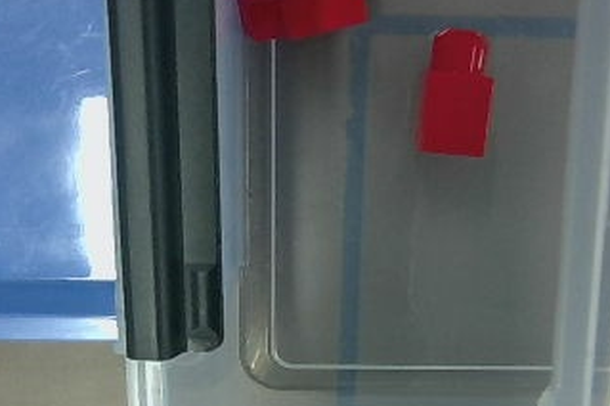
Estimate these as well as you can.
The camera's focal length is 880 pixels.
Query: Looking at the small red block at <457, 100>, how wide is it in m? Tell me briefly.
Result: Maybe 0.030 metres.
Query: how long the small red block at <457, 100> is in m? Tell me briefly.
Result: 0.057 metres, roughly.
